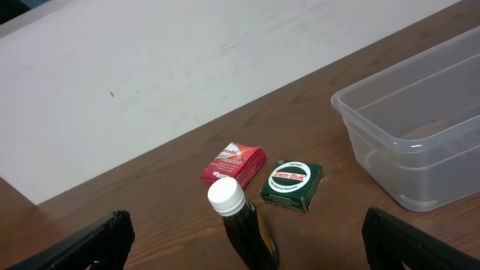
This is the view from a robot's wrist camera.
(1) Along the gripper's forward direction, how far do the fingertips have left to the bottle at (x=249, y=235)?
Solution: 0.088 m
